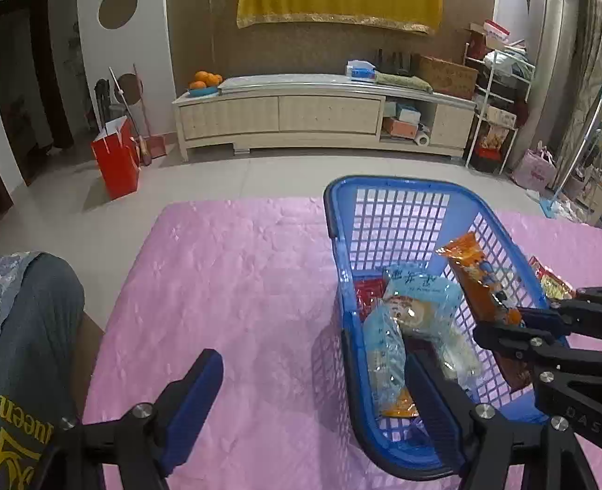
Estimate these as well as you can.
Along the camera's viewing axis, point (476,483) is 0.04 m out.
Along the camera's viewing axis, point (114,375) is 0.24 m out.
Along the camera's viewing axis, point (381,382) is 0.18 m out.
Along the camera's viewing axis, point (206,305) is 0.31 m out.
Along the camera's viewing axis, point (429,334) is 0.24 m out.
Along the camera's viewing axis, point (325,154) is 1.52 m out.
